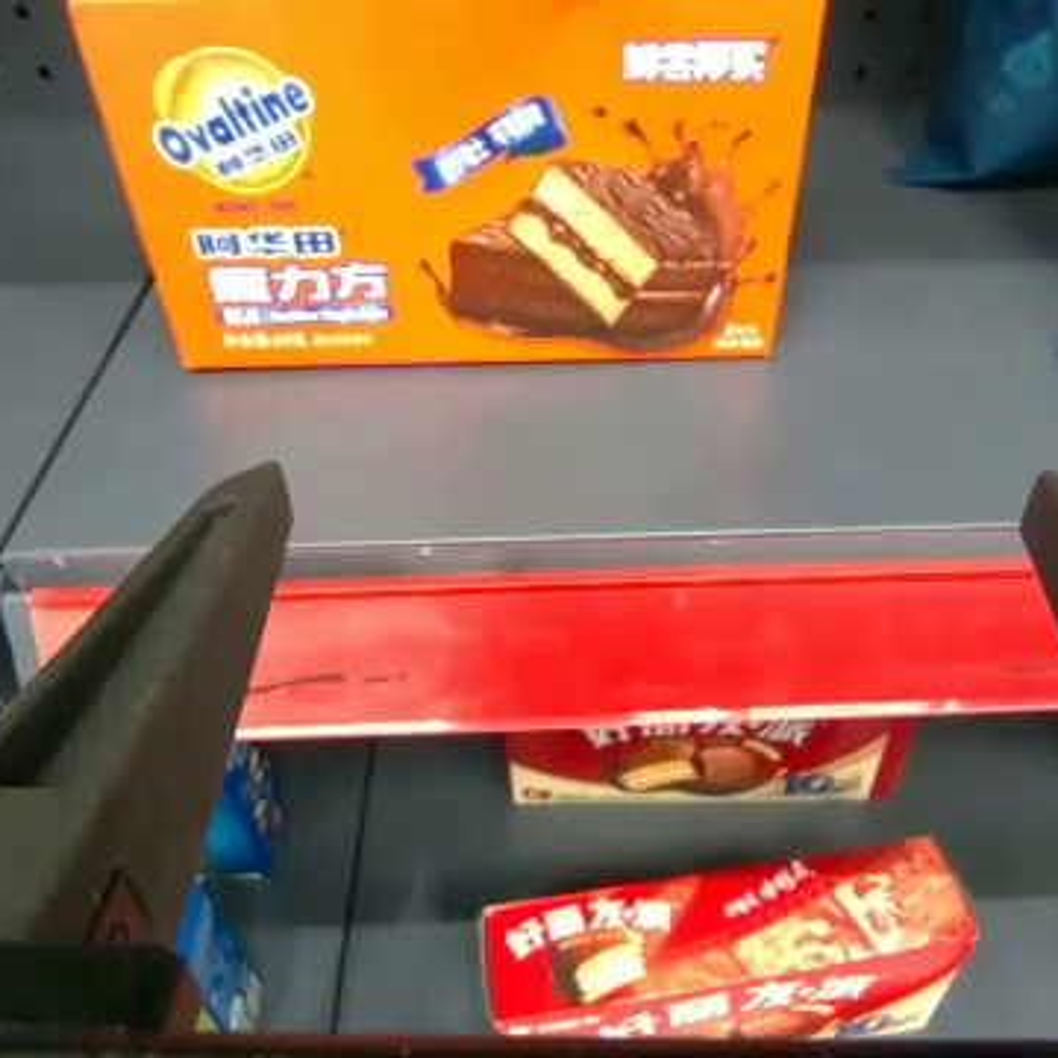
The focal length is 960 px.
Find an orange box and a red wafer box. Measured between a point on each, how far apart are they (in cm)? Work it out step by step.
Orange box: at (445, 180), depth ≈ 25.5 cm
Red wafer box: at (806, 950), depth ≈ 48.1 cm
Difference in the image plane ≈ 33.9 cm
Depth difference = 48.1 - 25.5 = 22.6 cm
Distance = √(difference in the image plane² + depth difference²) = √(33.9² + 22.6²) = 40.7 cm
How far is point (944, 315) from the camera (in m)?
0.32
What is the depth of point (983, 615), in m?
0.24
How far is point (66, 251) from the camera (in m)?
0.34
